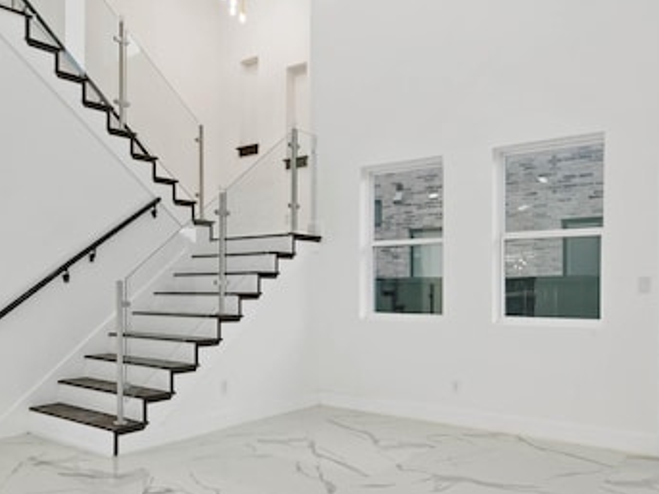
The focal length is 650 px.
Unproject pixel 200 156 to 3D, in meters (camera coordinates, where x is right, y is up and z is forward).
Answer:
(-1.55, 1.07, 7.83)

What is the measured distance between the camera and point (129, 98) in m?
6.89

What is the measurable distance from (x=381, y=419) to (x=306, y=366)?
42.9 inches

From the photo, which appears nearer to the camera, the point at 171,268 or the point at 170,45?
the point at 171,268

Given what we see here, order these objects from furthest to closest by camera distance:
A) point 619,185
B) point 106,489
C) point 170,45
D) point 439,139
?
point 170,45 → point 439,139 → point 619,185 → point 106,489

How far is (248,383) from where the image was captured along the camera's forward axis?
605 cm

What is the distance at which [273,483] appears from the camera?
414 centimetres

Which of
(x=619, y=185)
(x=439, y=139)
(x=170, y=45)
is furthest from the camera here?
(x=170, y=45)

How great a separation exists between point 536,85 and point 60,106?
4232 mm

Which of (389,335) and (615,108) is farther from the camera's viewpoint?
(389,335)

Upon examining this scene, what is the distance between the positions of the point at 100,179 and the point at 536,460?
461 cm

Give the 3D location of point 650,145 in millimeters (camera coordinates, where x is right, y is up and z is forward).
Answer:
(2476, 773, 5202)

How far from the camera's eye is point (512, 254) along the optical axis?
5.97 metres

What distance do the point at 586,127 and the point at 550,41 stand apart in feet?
2.73

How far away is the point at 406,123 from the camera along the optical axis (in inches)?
259

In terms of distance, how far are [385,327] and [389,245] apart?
87 cm

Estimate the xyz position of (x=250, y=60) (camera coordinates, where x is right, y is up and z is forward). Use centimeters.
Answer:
(-119, 278, 996)

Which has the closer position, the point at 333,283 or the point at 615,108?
the point at 615,108

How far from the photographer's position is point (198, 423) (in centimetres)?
544

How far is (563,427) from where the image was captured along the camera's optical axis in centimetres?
538

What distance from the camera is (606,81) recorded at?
544 centimetres

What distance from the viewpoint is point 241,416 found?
591 centimetres

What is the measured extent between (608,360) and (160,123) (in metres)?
5.10
